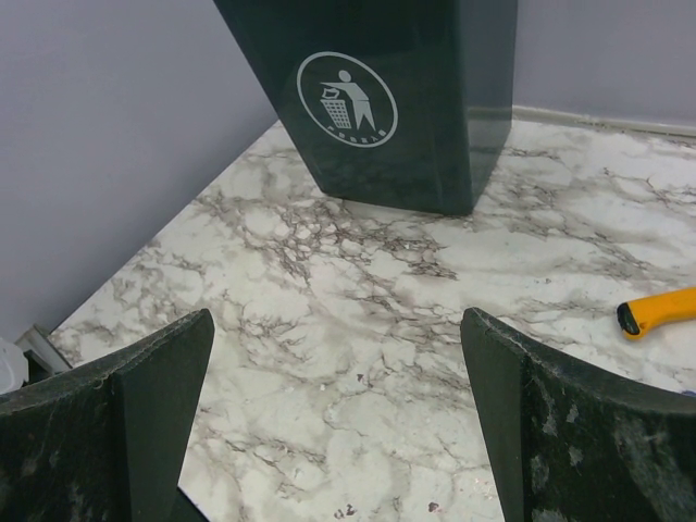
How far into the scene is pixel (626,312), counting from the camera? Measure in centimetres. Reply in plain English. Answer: Roughly 42.0 cm.
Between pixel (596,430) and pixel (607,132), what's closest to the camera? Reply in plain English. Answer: Pixel (596,430) is nearer.
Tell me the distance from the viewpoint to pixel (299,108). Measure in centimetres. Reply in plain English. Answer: Depth: 54.3 cm.
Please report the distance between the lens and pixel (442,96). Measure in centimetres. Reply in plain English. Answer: I'd estimate 44.0 cm.
